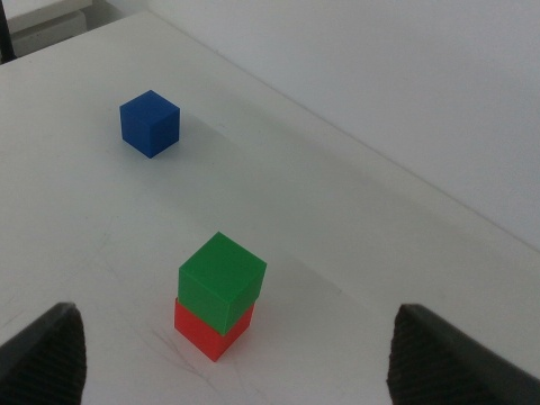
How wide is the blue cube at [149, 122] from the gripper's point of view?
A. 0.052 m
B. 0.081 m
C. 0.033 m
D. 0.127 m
B.

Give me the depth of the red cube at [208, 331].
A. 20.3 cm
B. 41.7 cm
B.

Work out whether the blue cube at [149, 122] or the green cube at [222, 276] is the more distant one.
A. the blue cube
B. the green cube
A.

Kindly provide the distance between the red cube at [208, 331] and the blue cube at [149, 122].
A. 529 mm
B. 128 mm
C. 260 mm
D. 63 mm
C.

